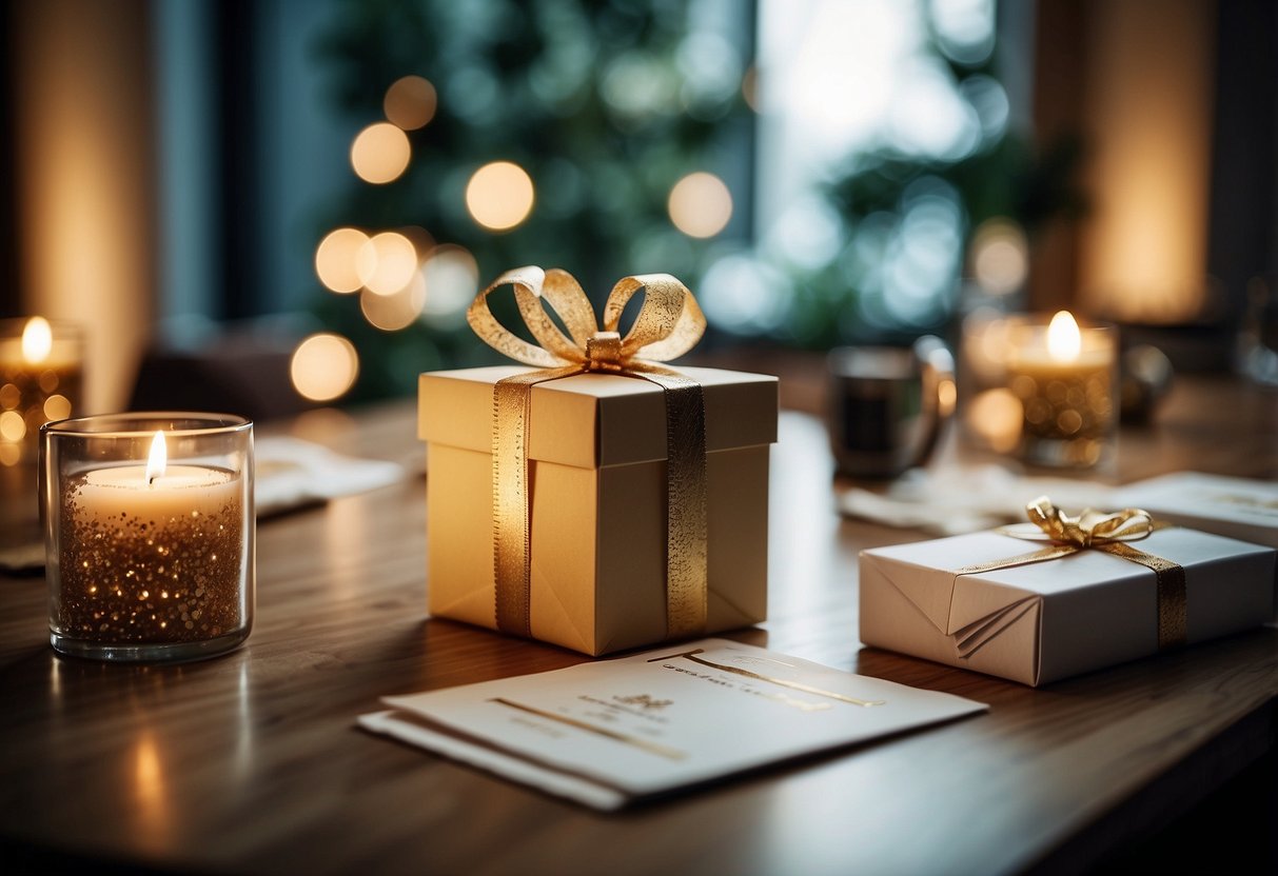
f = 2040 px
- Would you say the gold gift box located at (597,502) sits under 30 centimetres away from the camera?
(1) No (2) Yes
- (1) No
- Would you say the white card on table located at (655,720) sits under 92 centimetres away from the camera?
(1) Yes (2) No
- (1) Yes
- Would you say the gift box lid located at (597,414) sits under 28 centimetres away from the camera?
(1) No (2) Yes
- (1) No
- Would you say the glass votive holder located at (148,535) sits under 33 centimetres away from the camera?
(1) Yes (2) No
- (2) No
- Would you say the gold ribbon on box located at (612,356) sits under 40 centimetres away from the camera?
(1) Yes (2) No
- (2) No
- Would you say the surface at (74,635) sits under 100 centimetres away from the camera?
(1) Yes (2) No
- (1) Yes
